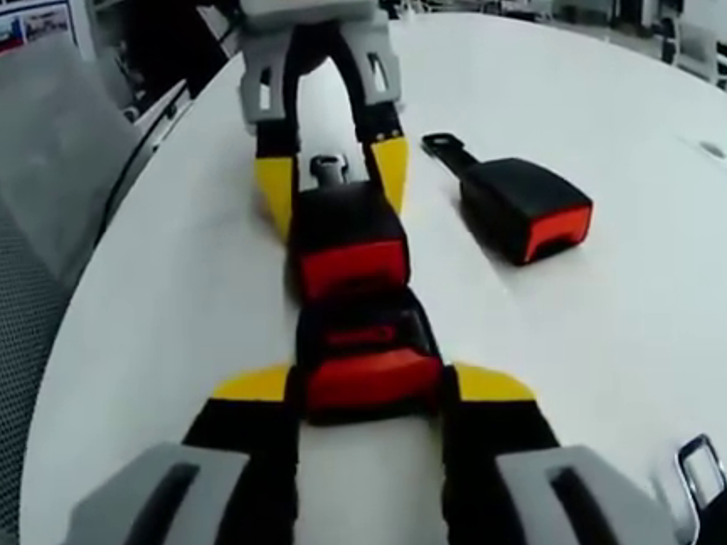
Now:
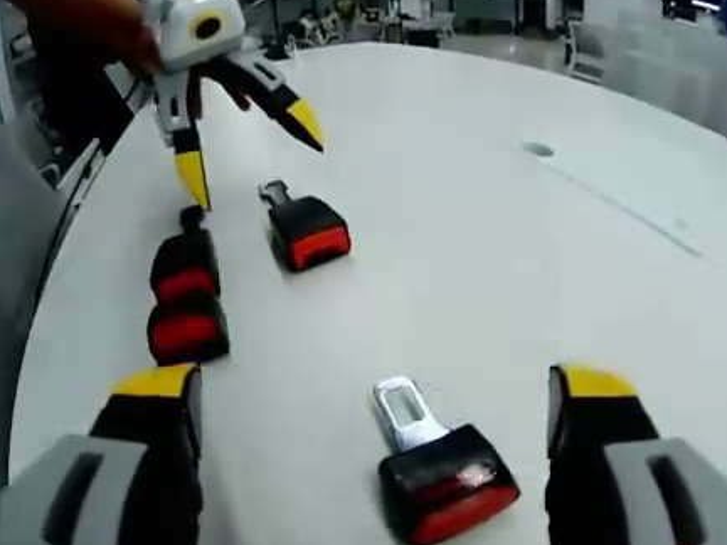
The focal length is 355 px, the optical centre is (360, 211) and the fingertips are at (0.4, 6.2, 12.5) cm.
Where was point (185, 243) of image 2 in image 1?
[344, 201]
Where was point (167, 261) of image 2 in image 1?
[323, 224]
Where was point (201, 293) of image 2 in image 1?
[387, 273]
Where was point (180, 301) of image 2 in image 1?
[353, 281]
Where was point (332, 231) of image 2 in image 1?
[576, 212]
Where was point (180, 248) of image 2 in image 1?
[346, 208]
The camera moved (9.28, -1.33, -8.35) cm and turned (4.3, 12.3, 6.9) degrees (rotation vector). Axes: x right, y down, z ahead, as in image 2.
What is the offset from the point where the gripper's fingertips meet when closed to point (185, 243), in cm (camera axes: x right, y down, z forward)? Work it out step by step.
Match in image 1: (344, 201)
Lens distortion: too large to triangulate
Depth by eye ≈ 24.9 cm
Right of the camera ≈ -13.4 cm
Down from the camera ≈ 2.4 cm
From the fingertips = (right, down, depth) - fingertips = (-13.4, 2.4, 24.9) - (0.4, 6.2, 12.5) = (-13.8, -3.8, 12.4) cm
If I closed now, would that point be between the fingertips? no
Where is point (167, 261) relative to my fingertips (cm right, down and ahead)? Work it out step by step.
Match in image 1: (323, 224)
Lens distortion: too large to triangulate
Depth by eye ≈ 22.6 cm
Right of the camera ≈ -13.8 cm
Down from the camera ≈ 3.6 cm
From the fingertips = (right, down, depth) - fingertips = (-13.8, 3.6, 22.6) - (0.4, 6.2, 12.5) = (-14.2, -2.6, 10.1) cm
If I closed now, would that point be between the fingertips? no
